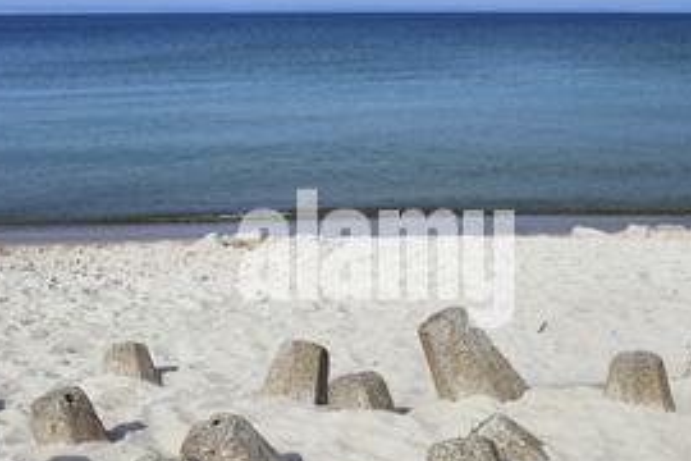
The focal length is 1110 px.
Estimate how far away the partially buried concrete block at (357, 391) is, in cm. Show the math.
Edges: (327, 399), (394, 401)
Real span: about 33.3 cm
Span in pixels = sqrt((394 - 327)^2 + (401 - 399)^2) = 67 px
Depth = focal length * real span / span in pixels = 1110 * 33.3 / 67 = 551.7 cm
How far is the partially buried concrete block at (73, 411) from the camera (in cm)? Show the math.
Edges: (29, 424), (103, 424)
Real span: about 33.2 cm
Span in pixels = 103 - 29 = 74 px
Depth = focal length * real span / span in pixels = 1110 * 33.2 / 74 = 498.0 cm
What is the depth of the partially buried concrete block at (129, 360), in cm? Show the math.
Edges: (104, 358), (161, 373)
Real span: about 34.4 cm
Span in pixels = sqrt((161 - 104)^2 + (373 - 358)^2) = 59 px
Depth = focal length * real span / span in pixels = 1110 * 34.4 / 59 = 647.2 cm
